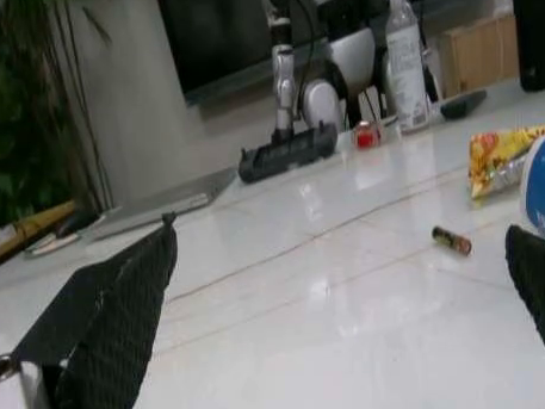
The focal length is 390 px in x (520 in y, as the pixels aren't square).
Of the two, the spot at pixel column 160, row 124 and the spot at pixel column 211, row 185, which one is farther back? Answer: spot at pixel column 160, row 124
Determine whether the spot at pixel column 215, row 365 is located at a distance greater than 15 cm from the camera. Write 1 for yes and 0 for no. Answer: 1
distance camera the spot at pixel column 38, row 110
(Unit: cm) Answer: 258.1
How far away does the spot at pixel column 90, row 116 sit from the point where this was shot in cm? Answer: 290.1
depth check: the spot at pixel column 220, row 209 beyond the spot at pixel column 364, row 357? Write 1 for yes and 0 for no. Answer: 1
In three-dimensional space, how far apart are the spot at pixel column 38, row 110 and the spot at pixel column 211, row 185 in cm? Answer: 226.7
